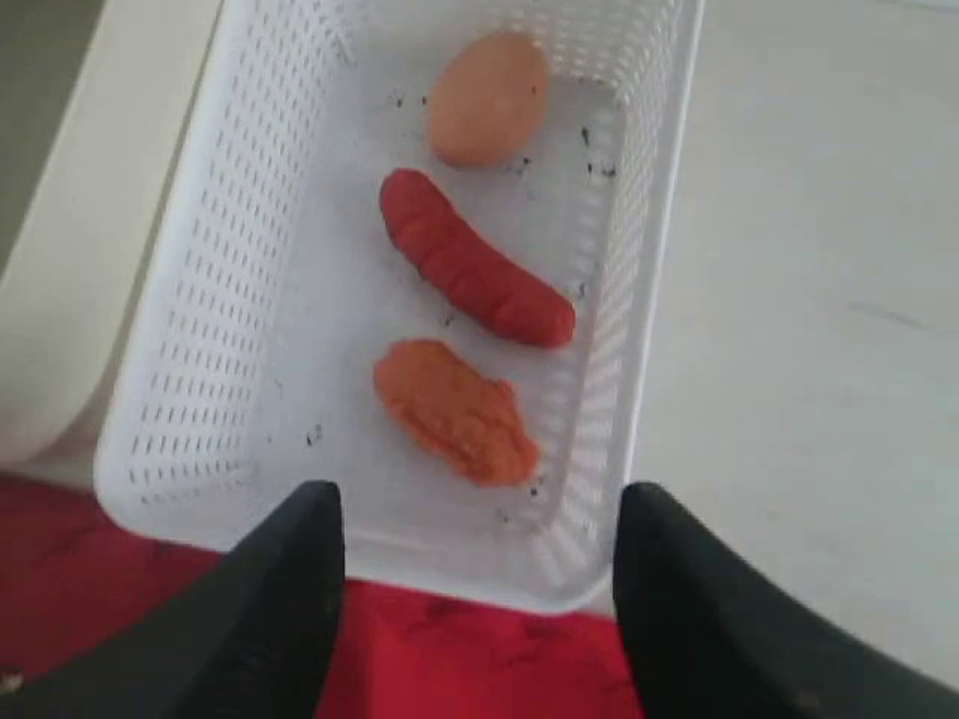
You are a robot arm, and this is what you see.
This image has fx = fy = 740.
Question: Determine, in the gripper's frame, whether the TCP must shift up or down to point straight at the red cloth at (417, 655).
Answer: Shift down.

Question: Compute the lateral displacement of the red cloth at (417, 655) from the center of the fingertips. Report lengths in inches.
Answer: Looks like 0.8 inches left.

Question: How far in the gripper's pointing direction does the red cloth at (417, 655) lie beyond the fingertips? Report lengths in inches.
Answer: Roughly 4.2 inches ahead of the tips.

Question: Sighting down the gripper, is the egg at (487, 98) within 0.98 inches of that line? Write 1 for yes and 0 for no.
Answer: 0

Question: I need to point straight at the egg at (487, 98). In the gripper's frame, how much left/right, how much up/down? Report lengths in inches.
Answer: You'd move 0.3 inches right and 2.2 inches up.

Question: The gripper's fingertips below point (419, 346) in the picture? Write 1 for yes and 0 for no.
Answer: 1.

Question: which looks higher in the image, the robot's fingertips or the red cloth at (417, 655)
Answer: In the image, the robot's fingertips appear higher than the red cloth at (417, 655).

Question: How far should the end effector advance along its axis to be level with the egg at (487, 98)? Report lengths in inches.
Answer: The egg at (487, 98) is 7.7 inches ahead.

